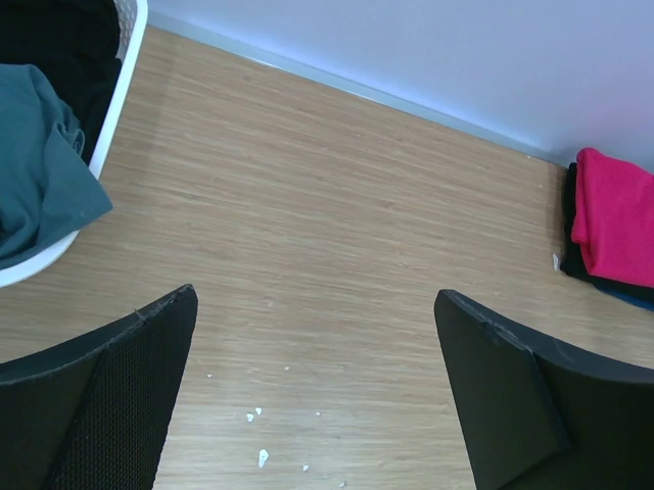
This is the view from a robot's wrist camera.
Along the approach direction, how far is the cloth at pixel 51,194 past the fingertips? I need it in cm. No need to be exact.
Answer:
Moving straight along its axis, the tool tip reaches the level of the cloth at pixel 51,194 after 14 centimetres.
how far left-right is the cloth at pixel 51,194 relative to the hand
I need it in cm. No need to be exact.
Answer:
The arm's lateral step to align the jaws with the cloth at pixel 51,194 is 20 centimetres left.
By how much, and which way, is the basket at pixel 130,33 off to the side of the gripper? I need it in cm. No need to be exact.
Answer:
The lateral move that lines the hand up with the basket is 20 centimetres left.
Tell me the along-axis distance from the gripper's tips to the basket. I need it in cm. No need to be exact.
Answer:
Along the gripper's pointing direction, the basket lies ahead of the fingertips by 35 centimetres.
